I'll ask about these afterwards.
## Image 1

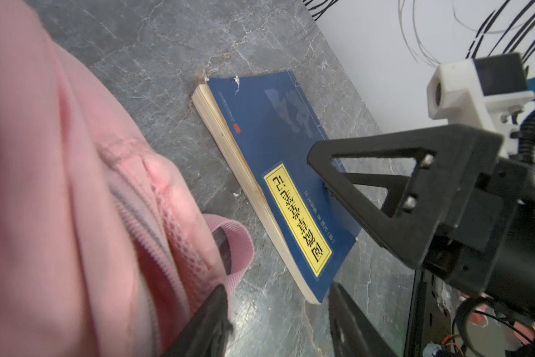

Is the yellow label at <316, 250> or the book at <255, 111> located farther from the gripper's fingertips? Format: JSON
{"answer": "book"}
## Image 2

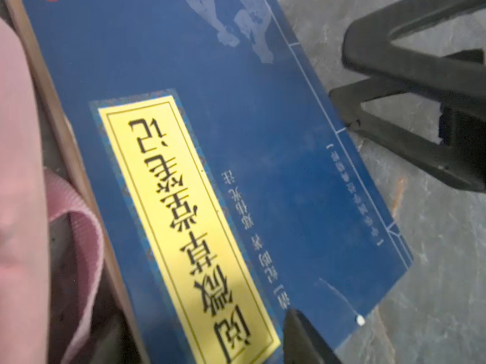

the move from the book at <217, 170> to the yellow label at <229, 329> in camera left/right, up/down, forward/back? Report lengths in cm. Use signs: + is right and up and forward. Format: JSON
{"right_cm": 0.3, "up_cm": -4.6, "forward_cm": -1.9}
